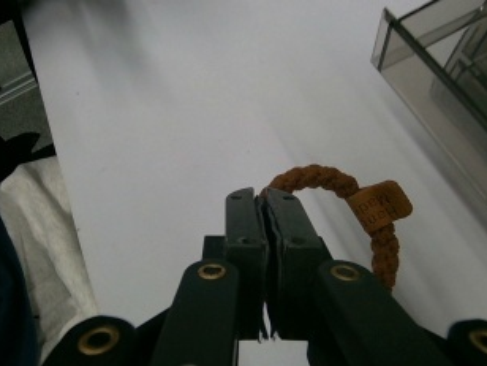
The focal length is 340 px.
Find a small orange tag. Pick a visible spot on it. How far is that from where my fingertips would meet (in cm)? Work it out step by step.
Where the fingertips would meet: pixel (250, 216), depth ≈ 11.2 cm
Small orange tag: pixel (381, 208), depth ≈ 9.3 cm
Ahead = object depth - fingertip depth = 9.3 - 11.2 = -1.9 cm
Right of the fingertips ≈ 3.4 cm
Down from the fingertips ≈ -0.4 cm
Distance = √(ahead² + right² + down²) = √((-1.9)² + 3.4² + (-0.4)²) = 3.9 cm
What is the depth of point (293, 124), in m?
0.232
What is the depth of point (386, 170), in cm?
20.8
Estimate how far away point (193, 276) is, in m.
0.069
